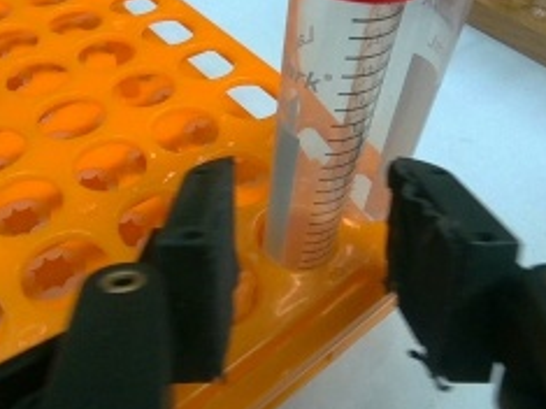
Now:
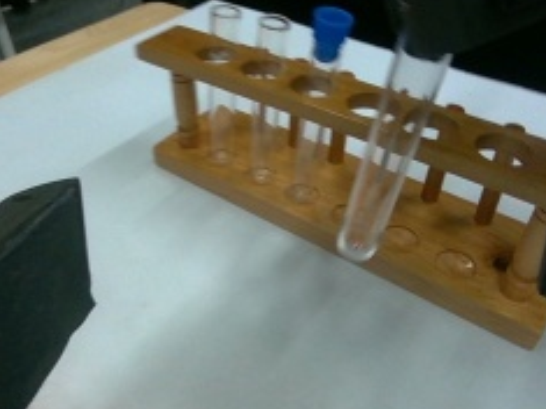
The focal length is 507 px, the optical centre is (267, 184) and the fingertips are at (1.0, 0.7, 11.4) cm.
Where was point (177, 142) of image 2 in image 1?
out of view
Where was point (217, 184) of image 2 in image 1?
[533, 40]
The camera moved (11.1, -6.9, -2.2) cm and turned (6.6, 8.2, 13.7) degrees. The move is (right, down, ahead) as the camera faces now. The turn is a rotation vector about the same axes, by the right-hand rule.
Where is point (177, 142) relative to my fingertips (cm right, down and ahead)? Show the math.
In image 1: out of view, so can't triangulate
Depth by eye ≈ 32.7 cm
Right of the camera = (x - centre x) · depth / focal length = (177 - 267) · 32.7 / 507 = -5.8 cm
Down from the camera = (y - centre y) · depth / focal length = (142 - 184) · 32.7 / 507 = -2.7 cm
From the fingertips = (right, down, depth) - fingertips = (-5.8, -2.7, 32.7) - (1.0, 0.7, 11.4) = (-6.8, -3.4, 21.3) cm
Between the fingers? no
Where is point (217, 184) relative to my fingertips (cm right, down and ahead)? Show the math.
In image 1: (533, 40)
Lens distortion: small
Without the rotation = (533, 40) rotated by (-6.6, -8.2, -13.7) degrees = (410, 62)
Shift in x = 410 - 217 = 193 px
Pixels from centre = 410 - 267 = 143 px
Depth = (focal length · move right - pixels from centre · move ahead) / shift = (507 · 11.1 - 143 · (-2.2)) / 193 = (5627.7 - (-314.6)) / 193 = 5942.3 / 193 = 30.8 cm
Right of the camera = (x - centre x) · depth / focal length = (217 - 267) · 30.8 / 507 = -3.0 cm
Down from the camera = (y - centre y) · depth / focal length = (184 - 184) · 30.8 / 507 = 0.0 cm
From the fingertips = (right, down, depth) - fingertips = (-3.0, 0.0, 30.8) - (1.0, 0.7, 11.4) = (-4.0, -0.7, 19.4) cm
Between the fingers? no
